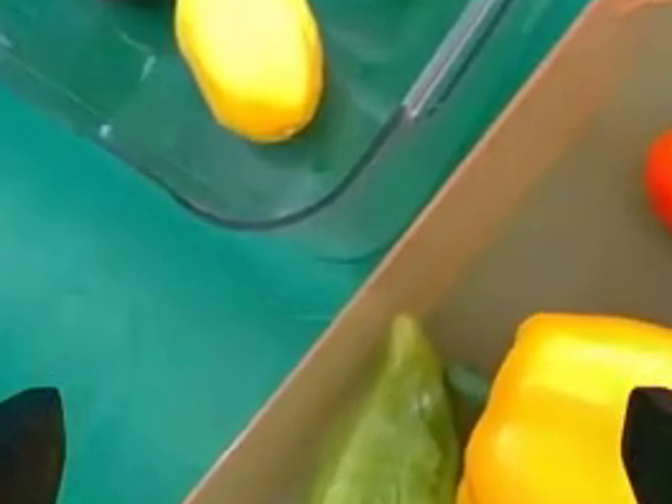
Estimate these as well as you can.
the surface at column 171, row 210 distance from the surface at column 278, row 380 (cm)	8.0
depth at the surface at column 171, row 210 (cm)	32.2
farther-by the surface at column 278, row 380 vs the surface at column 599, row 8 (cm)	6.5
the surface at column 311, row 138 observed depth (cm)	31.4
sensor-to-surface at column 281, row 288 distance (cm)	30.5
